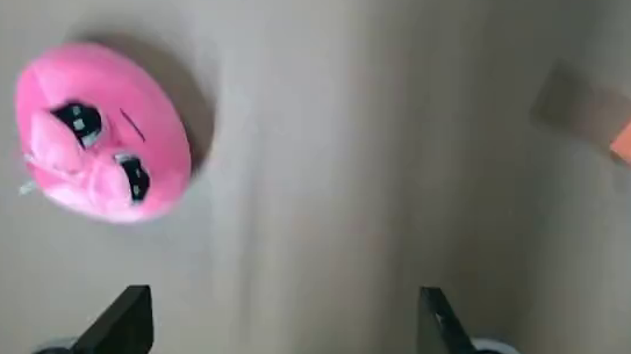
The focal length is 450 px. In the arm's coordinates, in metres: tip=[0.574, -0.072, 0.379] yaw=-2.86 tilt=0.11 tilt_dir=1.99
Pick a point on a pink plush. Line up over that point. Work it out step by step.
Pink plush: at (102, 135)
Going straight down, the gripper lands at: (305, 112)
Offset right in the image ≈ -0.170 m
Offset up in the image ≈ 0.006 m (measured in the arm's xy plane; from this camera angle, the point appears below the landing spot)
Image right, in the arm's axes = (cos(yaw), sin(yaw)) = (cos(-2.86), sin(-2.86)) = (-0.961, -0.278)
Image up, in the arm's axes = (-sin(yaw), cos(yaw)) = (0.278, -0.961)
Move = offset right × image right + offset up × image up = -0.170 × (-0.961, -0.278) + 0.006 × (0.278, -0.961) = (0.165, 0.041) m
Goal = tip + move = (0.574, -0.072) + (0.165, 0.041) = (0.739, -0.031) m
Length of the move = √(0.165² + 0.041²) = 0.170 m
Lined up before moving (within 0.02 m)? 0.170 ≥ 0.02, so no
